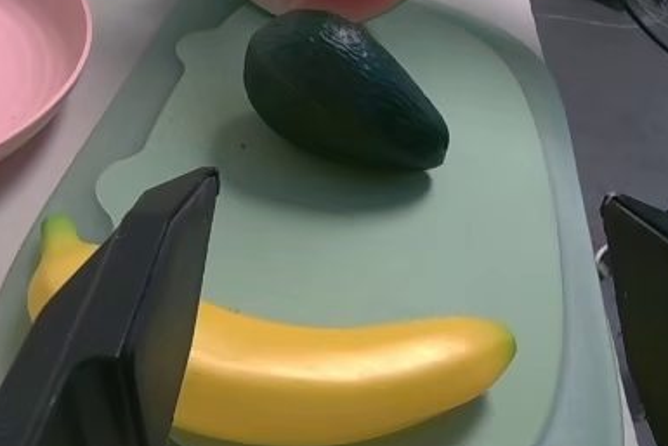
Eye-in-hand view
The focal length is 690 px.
Operator: To touch the dark green pear-shaped avocado, would the camera have to travel farther than the banana is from it? Answer in JSON.
Robot: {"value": "yes"}
Operator: Subtracting the camera distance of the dark green pear-shaped avocado from that of the banana, is the result positive or negative? Answer in JSON.
Robot: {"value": "negative"}
